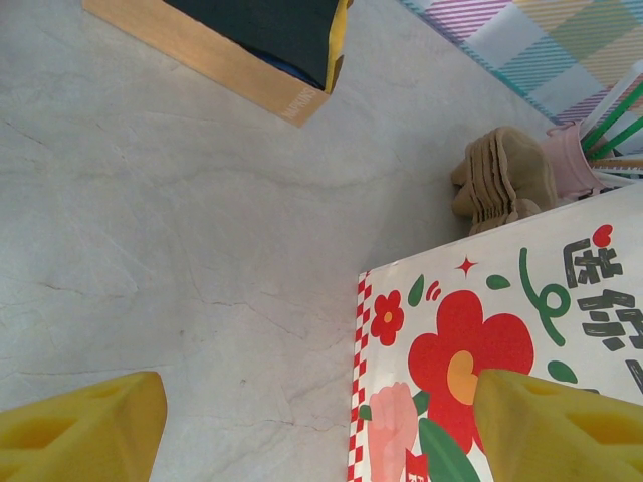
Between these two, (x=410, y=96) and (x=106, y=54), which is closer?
(x=106, y=54)

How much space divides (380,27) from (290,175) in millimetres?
280

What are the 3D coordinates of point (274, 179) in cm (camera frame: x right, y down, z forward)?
(-3.8, -5.8, 36.6)

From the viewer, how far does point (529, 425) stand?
0.07 metres

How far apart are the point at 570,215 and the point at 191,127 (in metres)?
0.29

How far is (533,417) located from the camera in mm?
70

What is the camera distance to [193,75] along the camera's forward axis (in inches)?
13.72

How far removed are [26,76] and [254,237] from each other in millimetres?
201

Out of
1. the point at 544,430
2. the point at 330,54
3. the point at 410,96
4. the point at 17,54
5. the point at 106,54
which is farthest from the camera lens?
the point at 410,96

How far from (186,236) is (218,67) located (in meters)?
0.15

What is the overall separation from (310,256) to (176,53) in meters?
0.21

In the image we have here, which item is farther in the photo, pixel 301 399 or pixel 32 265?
pixel 301 399

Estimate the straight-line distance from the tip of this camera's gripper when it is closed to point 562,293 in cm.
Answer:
16.9

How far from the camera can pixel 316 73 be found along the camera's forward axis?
1.155 ft

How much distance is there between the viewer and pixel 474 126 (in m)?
0.57

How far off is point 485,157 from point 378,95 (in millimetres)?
145

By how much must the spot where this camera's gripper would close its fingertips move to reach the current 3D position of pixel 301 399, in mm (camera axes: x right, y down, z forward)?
(-12, 94, 232)

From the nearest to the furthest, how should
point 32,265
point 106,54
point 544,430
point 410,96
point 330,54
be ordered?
point 544,430 → point 32,265 → point 106,54 → point 330,54 → point 410,96

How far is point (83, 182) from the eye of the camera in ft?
0.92

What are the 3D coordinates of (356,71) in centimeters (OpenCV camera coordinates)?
(4.8, -20.3, 46.7)

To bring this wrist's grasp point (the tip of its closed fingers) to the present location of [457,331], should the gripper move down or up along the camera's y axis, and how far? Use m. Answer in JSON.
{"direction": "down", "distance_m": 0.024}

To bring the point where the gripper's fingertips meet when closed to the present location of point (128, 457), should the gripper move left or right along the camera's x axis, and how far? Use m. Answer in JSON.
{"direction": "left", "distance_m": 0.038}

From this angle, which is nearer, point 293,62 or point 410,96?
point 293,62

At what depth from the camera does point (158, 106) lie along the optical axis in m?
0.32

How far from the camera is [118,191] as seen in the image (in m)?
0.29

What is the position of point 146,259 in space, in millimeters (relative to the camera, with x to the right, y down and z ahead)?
(-124, 13, 288)

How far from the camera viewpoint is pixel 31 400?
9.19 inches
